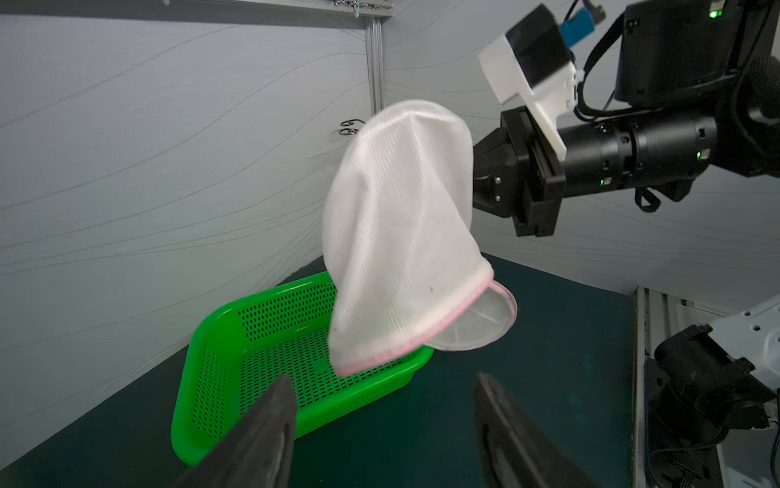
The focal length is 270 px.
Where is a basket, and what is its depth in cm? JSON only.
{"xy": [264, 338], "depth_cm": 53.7}
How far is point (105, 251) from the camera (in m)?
0.431
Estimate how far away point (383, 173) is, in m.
0.177
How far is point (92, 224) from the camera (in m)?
0.411
